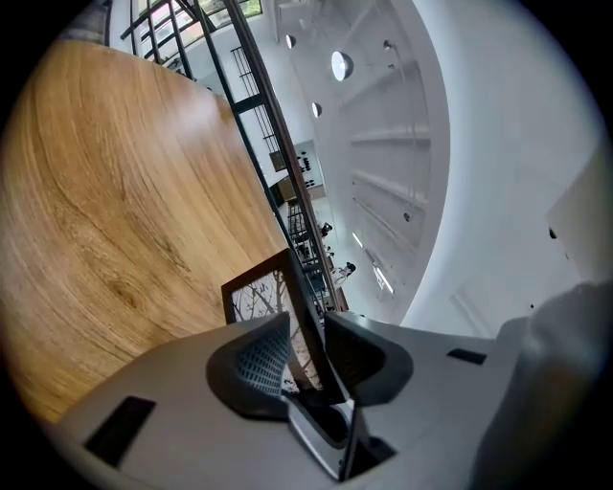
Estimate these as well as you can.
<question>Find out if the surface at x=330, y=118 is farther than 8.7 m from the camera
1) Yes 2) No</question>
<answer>2</answer>
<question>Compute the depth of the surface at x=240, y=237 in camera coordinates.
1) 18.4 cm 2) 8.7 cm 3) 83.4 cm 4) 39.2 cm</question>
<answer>4</answer>
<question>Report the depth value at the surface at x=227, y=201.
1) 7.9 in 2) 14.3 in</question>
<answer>2</answer>
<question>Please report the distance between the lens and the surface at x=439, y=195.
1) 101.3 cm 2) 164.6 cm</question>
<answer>1</answer>
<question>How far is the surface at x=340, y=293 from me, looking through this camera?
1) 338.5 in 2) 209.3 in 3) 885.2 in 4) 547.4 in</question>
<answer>2</answer>
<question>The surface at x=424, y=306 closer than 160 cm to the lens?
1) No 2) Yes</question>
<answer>1</answer>
